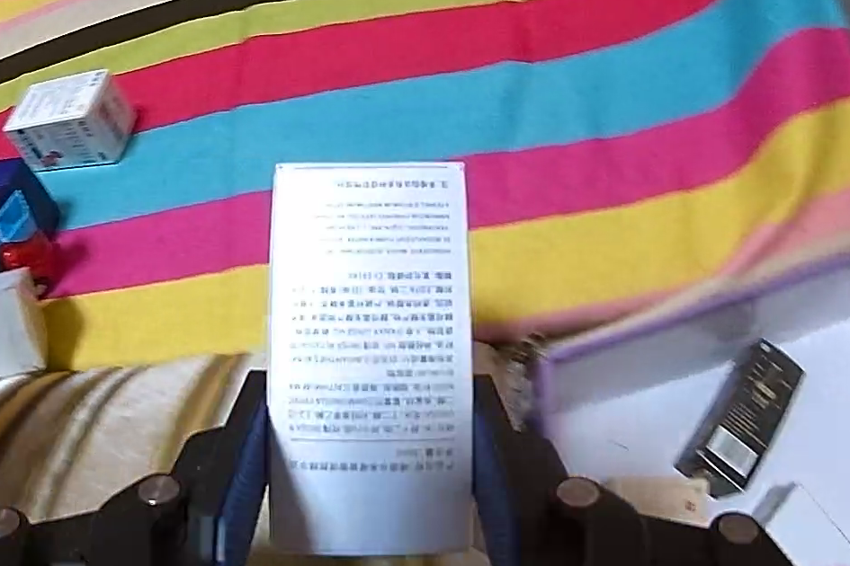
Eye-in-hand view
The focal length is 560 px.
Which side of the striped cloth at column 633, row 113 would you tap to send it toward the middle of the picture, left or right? right
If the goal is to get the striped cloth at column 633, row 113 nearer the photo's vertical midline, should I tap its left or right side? right
